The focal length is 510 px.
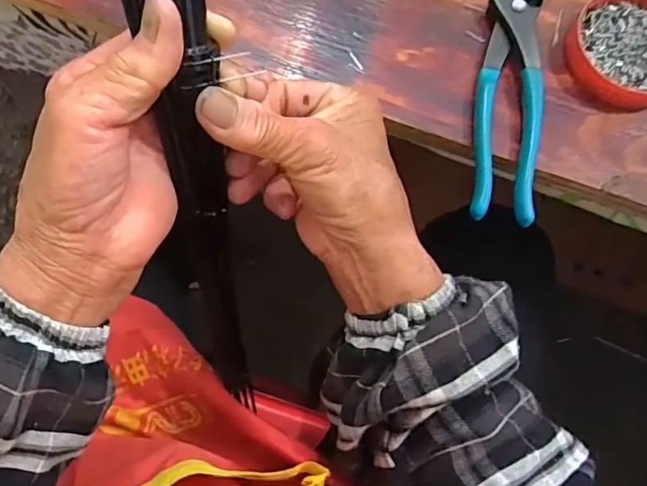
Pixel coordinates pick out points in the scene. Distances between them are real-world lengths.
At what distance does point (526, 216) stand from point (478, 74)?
104 mm

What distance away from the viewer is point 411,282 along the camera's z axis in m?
0.252

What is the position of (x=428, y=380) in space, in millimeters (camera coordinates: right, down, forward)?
(48, 63, 234)

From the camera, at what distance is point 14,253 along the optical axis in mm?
215

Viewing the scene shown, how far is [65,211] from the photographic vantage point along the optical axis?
204mm

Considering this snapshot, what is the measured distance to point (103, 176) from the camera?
203 mm

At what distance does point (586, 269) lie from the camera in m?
1.197

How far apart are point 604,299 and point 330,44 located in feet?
3.563

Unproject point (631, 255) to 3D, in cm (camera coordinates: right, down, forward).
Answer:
(60.8, 2.6, 105.0)

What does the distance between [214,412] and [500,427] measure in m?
0.229

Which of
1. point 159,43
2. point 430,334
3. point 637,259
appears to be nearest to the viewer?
point 159,43

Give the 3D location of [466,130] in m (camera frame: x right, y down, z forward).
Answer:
(0.091, -0.072, 0.337)

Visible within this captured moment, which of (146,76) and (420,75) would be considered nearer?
(146,76)

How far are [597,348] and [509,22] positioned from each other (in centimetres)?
105.3

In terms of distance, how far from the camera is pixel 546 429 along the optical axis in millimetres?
258

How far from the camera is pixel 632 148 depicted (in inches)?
13.69

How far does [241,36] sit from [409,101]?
0.120 m

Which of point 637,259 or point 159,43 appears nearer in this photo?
point 159,43

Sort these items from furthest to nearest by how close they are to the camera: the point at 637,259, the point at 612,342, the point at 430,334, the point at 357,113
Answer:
the point at 612,342, the point at 637,259, the point at 357,113, the point at 430,334

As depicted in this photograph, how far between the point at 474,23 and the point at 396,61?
0.210 feet

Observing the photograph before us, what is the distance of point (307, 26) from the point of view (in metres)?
0.358

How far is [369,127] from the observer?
261 mm

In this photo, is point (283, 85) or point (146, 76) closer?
point (146, 76)
